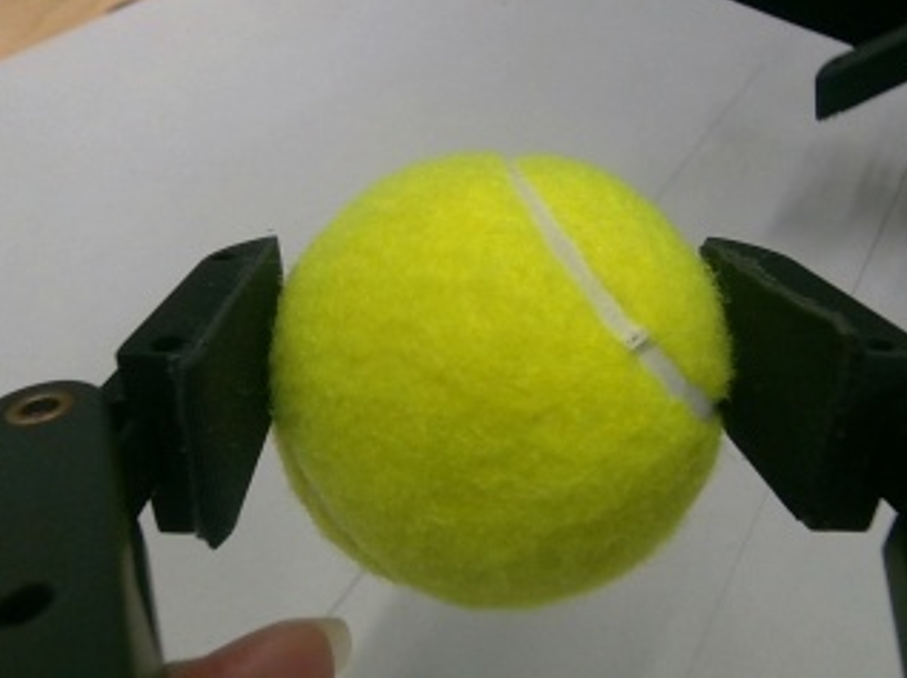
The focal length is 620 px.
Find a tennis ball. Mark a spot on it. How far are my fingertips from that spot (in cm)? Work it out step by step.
Where the fingertips would meet: at (476, 308), depth ≈ 10.8 cm
Tennis ball: at (502, 347), depth ≈ 5.8 cm
Forward = object depth − fingertip depth = 5.8 − 10.8 = -5.0 cm
Right of the fingertips ≈ 0.0 cm
Down from the fingertips ≈ 0.6 cm
Total distance = √(forward² + right² + down²) = √((-5.0)² + 0.0² + 0.6²) = 5.0 cm
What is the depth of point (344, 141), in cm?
29.5
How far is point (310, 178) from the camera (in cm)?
27.7
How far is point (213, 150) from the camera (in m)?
0.282
